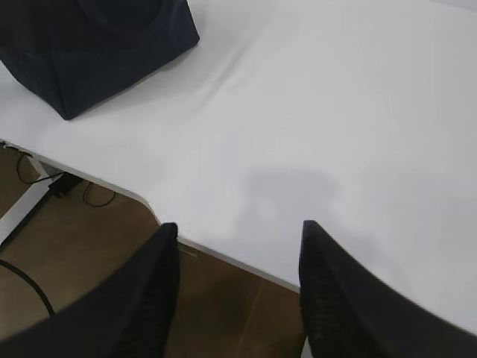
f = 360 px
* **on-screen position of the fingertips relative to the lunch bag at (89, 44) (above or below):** below
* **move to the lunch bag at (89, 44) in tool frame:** 15.0 cm left, then 2.8 cm up, then 31.4 cm forward
